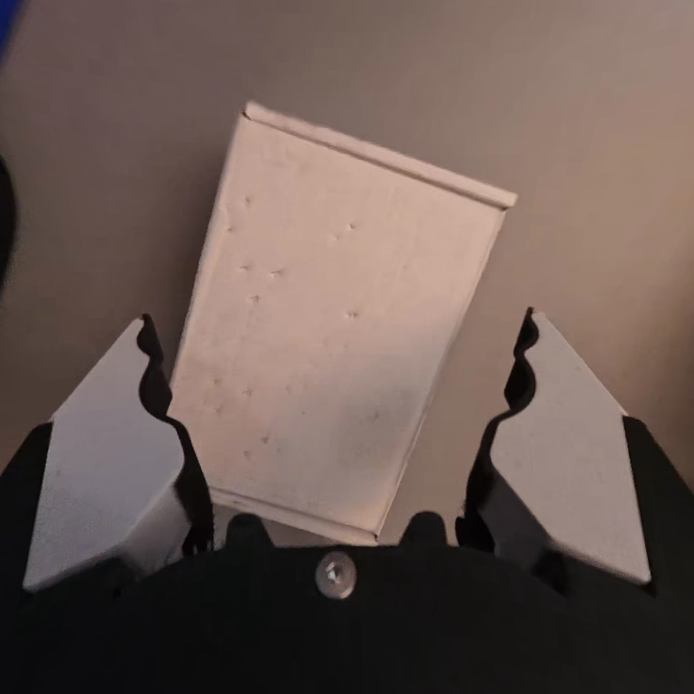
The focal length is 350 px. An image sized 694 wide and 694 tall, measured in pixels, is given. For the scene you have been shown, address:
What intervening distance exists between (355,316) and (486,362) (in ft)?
0.33

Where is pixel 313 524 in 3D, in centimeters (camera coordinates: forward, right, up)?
(15.8, -1.4, -7.6)

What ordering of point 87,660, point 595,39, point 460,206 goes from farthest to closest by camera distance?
point 595,39
point 460,206
point 87,660

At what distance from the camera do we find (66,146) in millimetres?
168

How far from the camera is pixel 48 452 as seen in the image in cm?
7.3

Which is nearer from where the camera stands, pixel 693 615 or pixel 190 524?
pixel 693 615

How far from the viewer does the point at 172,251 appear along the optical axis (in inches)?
7.14

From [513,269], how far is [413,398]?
9.8cm

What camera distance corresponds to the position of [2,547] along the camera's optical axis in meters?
0.06

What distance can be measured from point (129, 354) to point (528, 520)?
0.10 m

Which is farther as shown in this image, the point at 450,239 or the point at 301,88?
the point at 301,88

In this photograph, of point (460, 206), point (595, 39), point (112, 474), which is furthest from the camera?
point (595, 39)

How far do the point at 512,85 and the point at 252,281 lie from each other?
6.31 inches

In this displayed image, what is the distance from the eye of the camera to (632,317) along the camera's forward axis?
196 millimetres

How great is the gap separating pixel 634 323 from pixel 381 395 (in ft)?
0.51

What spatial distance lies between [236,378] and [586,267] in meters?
0.19

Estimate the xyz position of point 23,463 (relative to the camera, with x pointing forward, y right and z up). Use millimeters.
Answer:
(71, -64, -23)

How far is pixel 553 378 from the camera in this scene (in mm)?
93

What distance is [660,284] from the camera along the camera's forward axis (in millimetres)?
192

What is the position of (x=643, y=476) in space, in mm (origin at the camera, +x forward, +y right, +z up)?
(70, 57, -24)

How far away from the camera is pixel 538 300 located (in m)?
0.19

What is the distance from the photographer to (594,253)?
0.19 metres

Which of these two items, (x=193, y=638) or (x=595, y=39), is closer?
(x=193, y=638)
